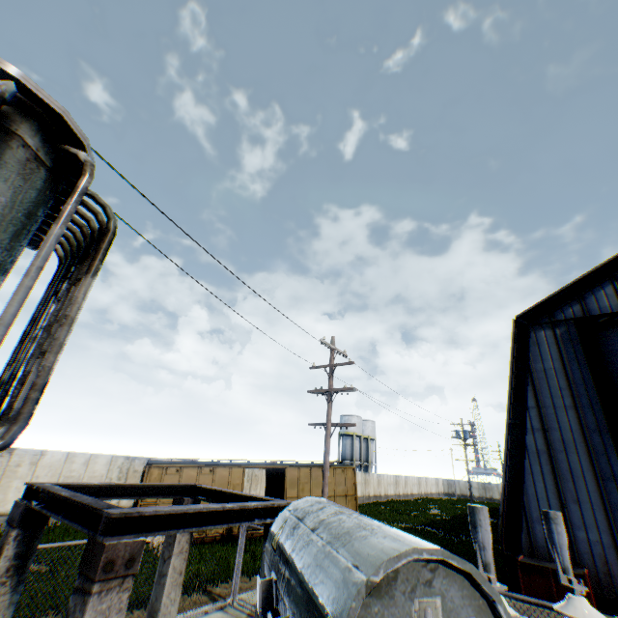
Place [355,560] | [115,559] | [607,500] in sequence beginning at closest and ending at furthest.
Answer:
1. [355,560]
2. [115,559]
3. [607,500]

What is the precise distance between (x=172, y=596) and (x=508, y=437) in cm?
1418

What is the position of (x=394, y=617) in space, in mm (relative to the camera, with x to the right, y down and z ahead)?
(327, 1179, 1181)

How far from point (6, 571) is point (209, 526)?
7.82ft

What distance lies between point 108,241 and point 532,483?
16890 mm

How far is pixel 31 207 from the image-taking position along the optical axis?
248 centimetres

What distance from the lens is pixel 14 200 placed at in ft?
7.72

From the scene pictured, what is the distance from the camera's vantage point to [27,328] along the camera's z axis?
11.9ft

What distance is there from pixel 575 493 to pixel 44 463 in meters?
25.0

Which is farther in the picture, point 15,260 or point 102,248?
point 102,248

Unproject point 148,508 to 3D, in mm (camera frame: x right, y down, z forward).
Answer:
(-1479, 1834, 2842)

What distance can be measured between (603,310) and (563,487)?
25.5 feet

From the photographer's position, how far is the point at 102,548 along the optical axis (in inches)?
94.8

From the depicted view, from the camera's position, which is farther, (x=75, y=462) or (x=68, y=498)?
(x=75, y=462)

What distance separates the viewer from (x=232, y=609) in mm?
9344

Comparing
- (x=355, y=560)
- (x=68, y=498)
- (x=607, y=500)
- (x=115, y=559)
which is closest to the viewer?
(x=355, y=560)

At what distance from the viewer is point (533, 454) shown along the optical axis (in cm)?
1320

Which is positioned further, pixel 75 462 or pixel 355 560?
pixel 75 462

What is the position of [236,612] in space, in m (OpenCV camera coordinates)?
(-2.17, 9.03, 9.19)

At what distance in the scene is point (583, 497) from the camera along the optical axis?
38.8 ft

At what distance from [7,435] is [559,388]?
57.7ft

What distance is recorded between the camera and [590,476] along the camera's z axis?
12.0 m

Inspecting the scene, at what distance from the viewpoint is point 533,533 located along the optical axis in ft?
40.1
